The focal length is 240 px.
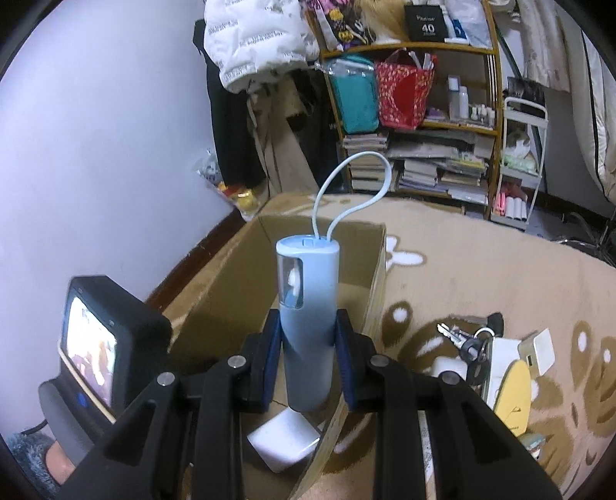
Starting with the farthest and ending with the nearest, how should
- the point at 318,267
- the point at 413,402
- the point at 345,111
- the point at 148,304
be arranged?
1. the point at 148,304
2. the point at 345,111
3. the point at 318,267
4. the point at 413,402

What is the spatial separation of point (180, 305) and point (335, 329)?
14.74 inches

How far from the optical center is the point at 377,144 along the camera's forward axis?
864 millimetres

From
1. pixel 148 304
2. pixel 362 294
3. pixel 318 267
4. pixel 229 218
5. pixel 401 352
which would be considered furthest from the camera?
pixel 229 218

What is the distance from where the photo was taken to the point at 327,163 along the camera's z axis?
1.080m

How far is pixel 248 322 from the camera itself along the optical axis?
26.7 centimetres

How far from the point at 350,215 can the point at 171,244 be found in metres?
0.967

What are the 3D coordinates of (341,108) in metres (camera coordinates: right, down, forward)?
(0.129, -0.574, 0.794)

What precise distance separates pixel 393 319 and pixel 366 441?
14.2 centimetres

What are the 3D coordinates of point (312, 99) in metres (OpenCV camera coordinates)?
(0.020, -0.732, 0.939)

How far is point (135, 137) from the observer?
28.95 inches

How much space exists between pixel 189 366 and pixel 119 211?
38.13 inches

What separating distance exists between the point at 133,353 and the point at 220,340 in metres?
0.158

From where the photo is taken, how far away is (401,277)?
0.958ft

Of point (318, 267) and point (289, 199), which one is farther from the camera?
point (289, 199)

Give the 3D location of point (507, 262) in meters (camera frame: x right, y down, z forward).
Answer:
(0.292, 0.010, 0.257)

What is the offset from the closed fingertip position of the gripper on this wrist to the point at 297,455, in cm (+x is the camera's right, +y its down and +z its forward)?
(-1.1, 14.0, 2.4)

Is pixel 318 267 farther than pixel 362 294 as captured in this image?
No

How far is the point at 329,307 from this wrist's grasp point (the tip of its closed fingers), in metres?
0.029

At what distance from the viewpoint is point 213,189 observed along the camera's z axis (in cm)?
114.2

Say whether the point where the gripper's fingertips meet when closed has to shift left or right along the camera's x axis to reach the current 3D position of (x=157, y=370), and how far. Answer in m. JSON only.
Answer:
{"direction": "left", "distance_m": 0.075}

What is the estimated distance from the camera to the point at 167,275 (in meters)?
1.052

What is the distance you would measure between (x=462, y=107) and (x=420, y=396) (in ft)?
3.424

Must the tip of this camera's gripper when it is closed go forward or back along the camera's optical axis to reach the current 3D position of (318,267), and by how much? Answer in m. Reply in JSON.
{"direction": "back", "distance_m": 0.031}

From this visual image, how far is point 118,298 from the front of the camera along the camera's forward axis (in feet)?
0.312

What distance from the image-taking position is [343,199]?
1.563ft
